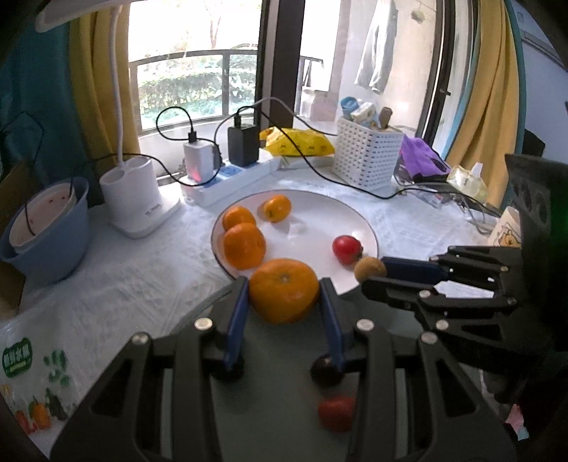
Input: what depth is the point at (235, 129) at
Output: about 0.314 m
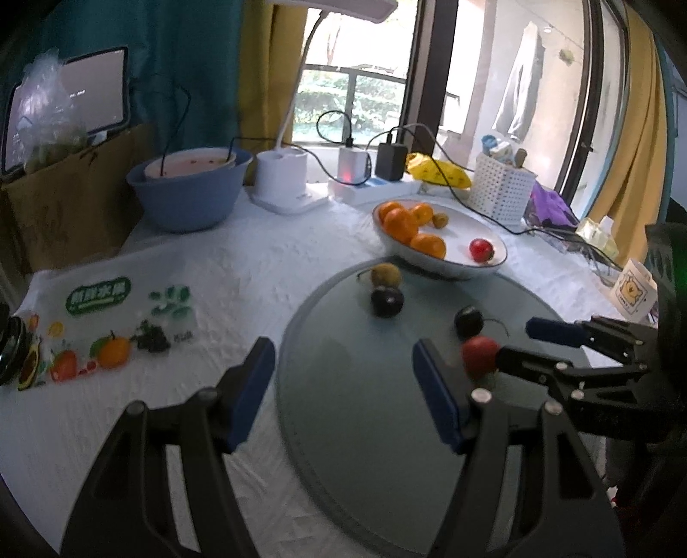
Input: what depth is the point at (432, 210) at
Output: about 0.352 m
